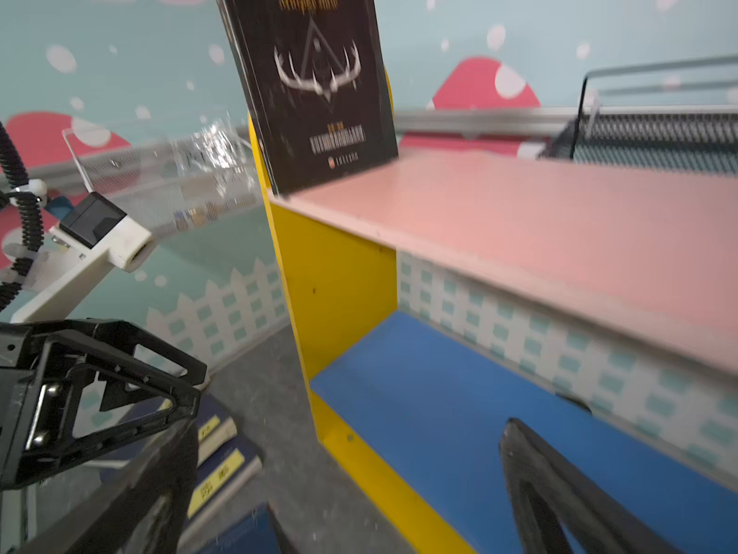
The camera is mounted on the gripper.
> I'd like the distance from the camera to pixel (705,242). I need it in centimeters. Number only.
16.7
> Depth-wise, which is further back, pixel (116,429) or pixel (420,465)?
pixel (420,465)
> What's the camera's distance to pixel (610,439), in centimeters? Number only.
36.2
